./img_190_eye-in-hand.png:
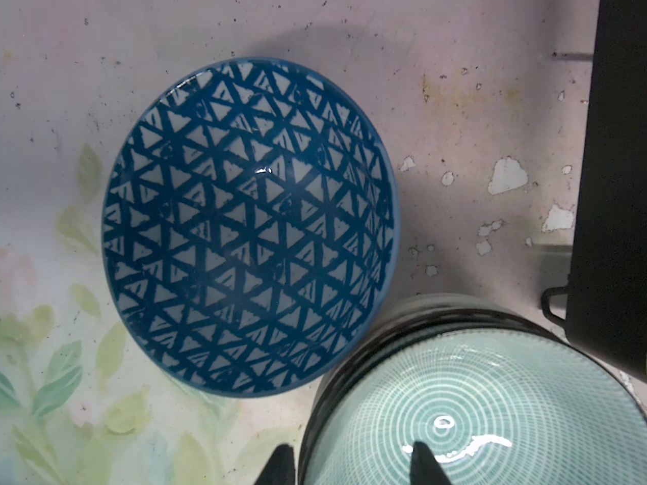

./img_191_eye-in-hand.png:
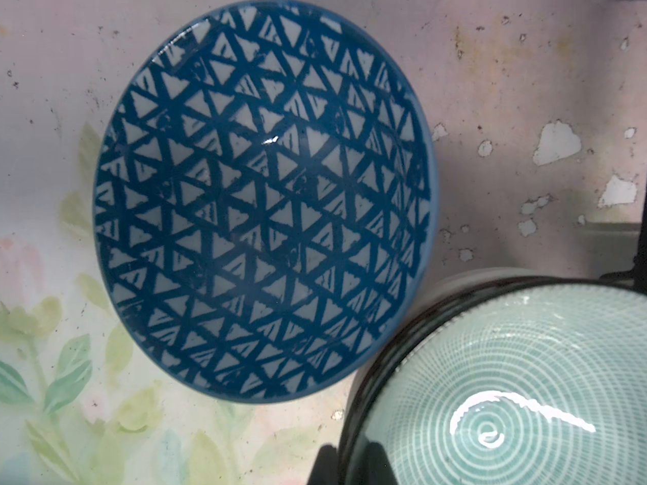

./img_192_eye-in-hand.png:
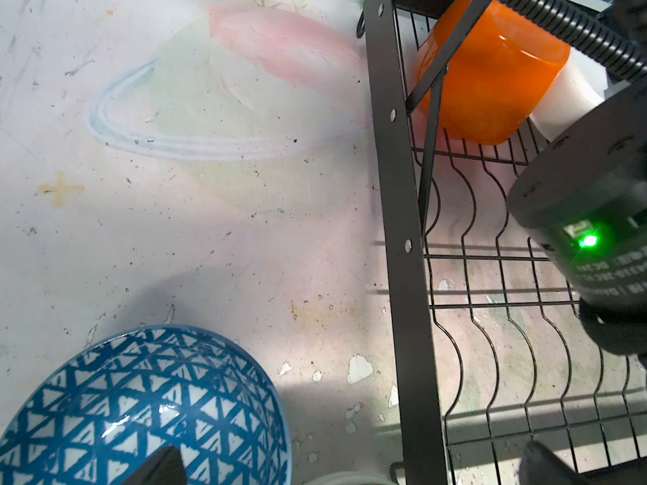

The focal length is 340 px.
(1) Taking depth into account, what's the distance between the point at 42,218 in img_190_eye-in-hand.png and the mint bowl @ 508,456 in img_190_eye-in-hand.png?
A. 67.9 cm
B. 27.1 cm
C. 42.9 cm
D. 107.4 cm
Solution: B.
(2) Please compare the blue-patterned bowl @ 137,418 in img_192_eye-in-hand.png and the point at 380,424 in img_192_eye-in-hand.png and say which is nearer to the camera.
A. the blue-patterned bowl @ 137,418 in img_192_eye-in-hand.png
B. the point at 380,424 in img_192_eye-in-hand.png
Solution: A.
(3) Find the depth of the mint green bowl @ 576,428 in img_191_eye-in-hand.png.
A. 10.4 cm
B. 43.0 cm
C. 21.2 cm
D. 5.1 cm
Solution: A.
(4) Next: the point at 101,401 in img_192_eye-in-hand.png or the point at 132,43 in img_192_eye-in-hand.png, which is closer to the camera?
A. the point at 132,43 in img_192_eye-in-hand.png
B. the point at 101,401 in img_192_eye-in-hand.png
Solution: B.
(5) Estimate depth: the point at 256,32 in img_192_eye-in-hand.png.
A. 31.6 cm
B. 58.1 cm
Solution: A.
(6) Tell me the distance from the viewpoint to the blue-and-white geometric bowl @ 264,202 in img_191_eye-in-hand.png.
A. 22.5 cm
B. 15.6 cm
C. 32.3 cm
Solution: B.
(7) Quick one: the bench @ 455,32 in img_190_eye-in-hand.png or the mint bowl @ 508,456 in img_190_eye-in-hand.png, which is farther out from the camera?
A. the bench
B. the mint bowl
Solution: A.
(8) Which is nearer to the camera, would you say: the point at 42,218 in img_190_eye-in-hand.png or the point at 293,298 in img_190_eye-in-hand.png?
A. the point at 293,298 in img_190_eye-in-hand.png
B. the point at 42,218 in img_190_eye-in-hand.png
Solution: A.
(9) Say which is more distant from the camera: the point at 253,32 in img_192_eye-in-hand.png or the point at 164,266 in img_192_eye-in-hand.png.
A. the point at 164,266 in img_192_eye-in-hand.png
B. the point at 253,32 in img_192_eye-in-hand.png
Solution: B.
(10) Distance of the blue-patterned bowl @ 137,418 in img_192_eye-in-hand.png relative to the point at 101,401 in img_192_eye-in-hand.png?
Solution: 2.1 cm
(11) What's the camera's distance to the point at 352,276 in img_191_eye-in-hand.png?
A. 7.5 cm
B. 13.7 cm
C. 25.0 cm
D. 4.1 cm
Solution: B.
